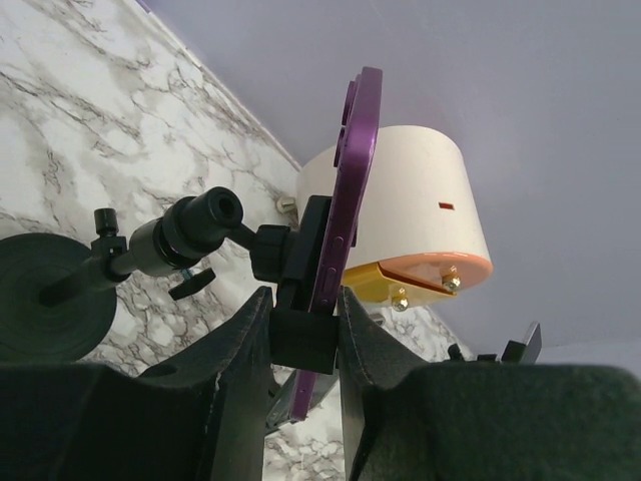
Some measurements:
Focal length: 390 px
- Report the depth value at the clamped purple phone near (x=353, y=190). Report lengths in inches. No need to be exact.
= 4
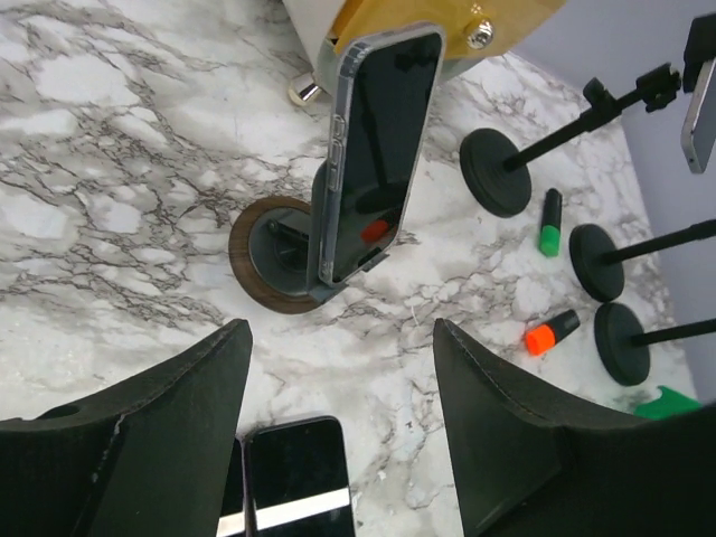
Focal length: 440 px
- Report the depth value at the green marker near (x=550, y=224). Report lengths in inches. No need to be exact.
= 22
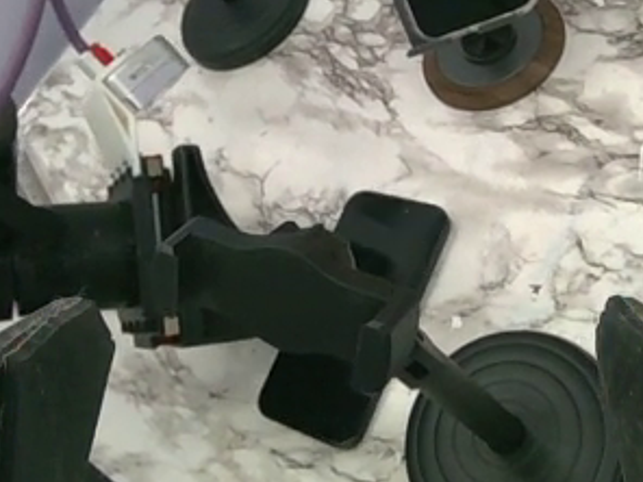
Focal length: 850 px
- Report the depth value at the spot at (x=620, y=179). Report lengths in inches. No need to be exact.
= 18
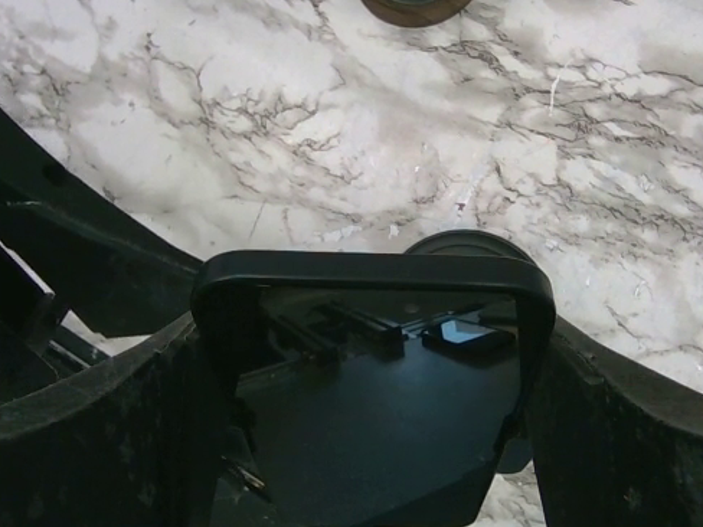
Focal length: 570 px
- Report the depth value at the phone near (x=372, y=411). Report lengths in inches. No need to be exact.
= 5
